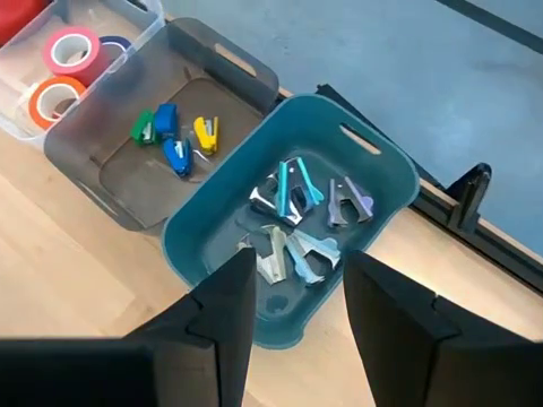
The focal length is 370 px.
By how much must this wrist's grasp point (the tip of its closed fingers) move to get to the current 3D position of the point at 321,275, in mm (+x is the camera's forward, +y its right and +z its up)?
(241, 38, -50)

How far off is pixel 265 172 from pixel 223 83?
4.96 inches

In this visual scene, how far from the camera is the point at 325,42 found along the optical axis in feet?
4.858

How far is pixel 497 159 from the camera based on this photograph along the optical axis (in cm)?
131.2

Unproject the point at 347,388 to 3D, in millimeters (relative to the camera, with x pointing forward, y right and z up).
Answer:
(338, 70, -170)

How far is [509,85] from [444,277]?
1.382m

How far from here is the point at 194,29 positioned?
374 mm

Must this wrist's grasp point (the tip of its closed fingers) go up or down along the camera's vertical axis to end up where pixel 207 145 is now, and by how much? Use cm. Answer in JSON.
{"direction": "up", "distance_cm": 8.0}

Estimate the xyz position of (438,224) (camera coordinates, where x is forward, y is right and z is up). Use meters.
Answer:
(0.381, 0.172, -0.022)

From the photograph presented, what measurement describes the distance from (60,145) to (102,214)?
8.3 cm

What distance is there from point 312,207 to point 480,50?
4.818 ft

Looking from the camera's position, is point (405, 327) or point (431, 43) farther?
point (431, 43)

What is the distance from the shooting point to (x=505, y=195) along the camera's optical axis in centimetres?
127.2

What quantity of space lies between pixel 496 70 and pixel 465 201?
136.2cm

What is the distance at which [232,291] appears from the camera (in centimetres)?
7.7

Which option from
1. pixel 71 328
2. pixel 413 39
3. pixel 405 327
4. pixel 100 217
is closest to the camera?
pixel 405 327

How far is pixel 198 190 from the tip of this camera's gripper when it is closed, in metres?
0.216

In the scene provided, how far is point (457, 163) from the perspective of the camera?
4.291 feet

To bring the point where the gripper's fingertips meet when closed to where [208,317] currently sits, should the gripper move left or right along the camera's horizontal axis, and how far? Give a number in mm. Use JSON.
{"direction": "left", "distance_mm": 21}

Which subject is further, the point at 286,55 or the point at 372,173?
the point at 286,55

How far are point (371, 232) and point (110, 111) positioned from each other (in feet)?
0.935

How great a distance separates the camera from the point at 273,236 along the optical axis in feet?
1.156

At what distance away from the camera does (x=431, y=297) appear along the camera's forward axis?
0.245 ft

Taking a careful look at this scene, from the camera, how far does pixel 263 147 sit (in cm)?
35.3

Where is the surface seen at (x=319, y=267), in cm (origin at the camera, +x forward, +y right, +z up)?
(35.5, 4.6, -6.1)

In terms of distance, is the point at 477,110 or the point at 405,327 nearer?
the point at 405,327

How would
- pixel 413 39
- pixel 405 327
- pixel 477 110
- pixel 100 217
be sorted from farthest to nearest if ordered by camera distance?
1. pixel 413 39
2. pixel 477 110
3. pixel 100 217
4. pixel 405 327
